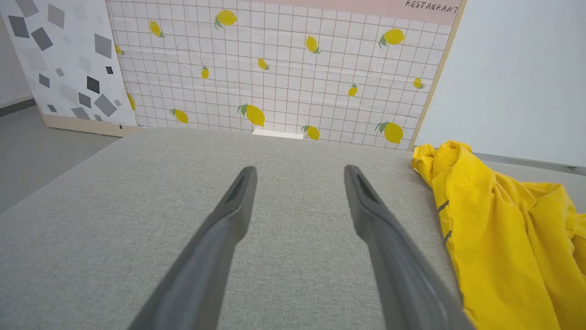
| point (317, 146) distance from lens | 42 centimetres |
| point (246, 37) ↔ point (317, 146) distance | 59 centimetres |
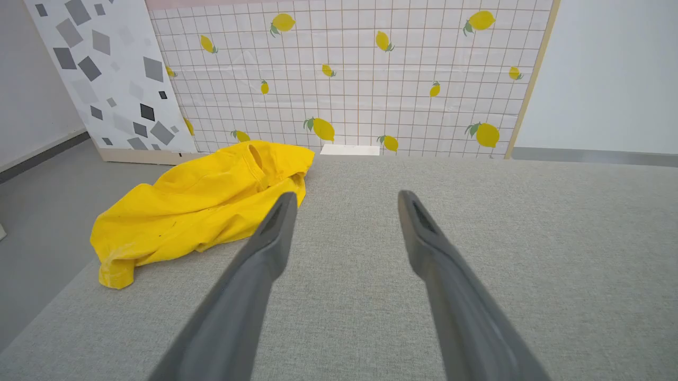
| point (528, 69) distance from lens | 76 centimetres |
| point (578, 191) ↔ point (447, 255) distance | 41 centimetres |
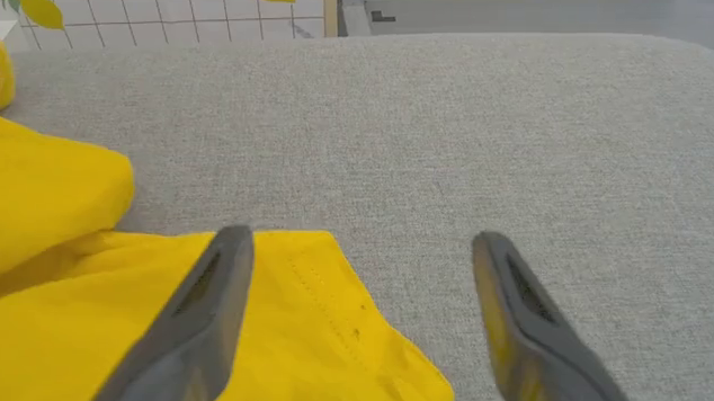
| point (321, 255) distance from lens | 19 centimetres |
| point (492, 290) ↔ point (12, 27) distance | 88 centimetres |
